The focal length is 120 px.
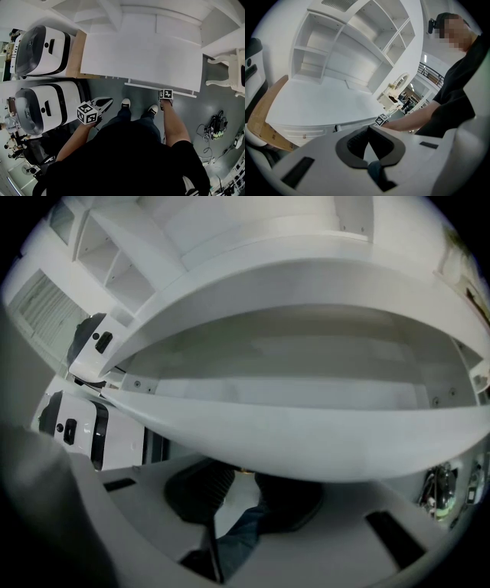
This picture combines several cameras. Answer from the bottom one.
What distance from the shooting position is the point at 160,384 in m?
0.227

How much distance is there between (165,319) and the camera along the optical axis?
48 mm
